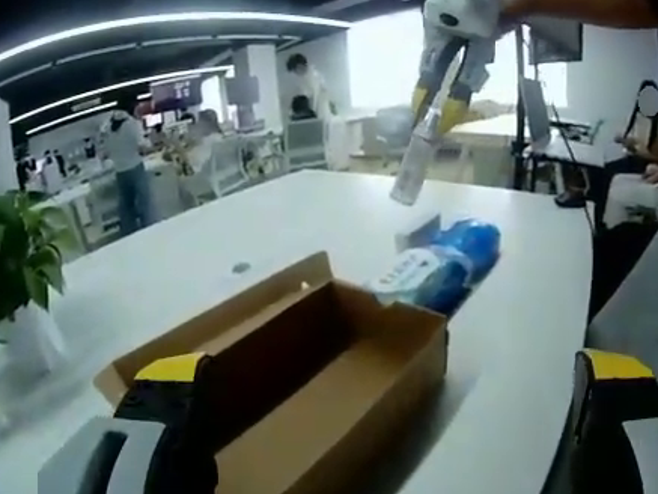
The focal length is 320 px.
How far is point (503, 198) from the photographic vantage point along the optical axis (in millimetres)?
786

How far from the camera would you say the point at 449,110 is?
315 mm

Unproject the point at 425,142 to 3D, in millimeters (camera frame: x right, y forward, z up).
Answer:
(108, 339, 120)

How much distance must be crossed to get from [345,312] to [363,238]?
1.036 feet

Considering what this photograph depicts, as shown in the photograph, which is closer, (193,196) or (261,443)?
(261,443)

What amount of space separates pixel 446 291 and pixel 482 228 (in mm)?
169

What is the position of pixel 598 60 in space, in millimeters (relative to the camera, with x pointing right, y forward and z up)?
(3697, 2693, 2617)

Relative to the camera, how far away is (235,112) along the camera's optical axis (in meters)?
3.711

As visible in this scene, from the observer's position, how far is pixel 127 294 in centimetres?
58.8

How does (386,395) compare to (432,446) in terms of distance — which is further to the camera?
(432,446)

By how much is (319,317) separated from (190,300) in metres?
0.303

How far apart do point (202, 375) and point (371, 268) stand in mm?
490

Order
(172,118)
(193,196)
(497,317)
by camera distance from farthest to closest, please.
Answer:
(172,118), (193,196), (497,317)

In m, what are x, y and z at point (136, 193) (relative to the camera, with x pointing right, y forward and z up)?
(-1.746, 2.445, 0.419)

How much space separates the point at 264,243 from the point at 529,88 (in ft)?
3.248

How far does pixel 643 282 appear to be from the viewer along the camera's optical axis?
22.5 cm

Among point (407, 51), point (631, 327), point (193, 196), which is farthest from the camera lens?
point (407, 51)

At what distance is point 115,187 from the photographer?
91.30 inches

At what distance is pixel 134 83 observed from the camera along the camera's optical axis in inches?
192.15

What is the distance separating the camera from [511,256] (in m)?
0.514

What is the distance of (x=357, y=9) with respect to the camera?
15.431 ft

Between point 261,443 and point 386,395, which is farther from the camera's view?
point 261,443

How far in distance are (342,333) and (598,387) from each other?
1.148ft
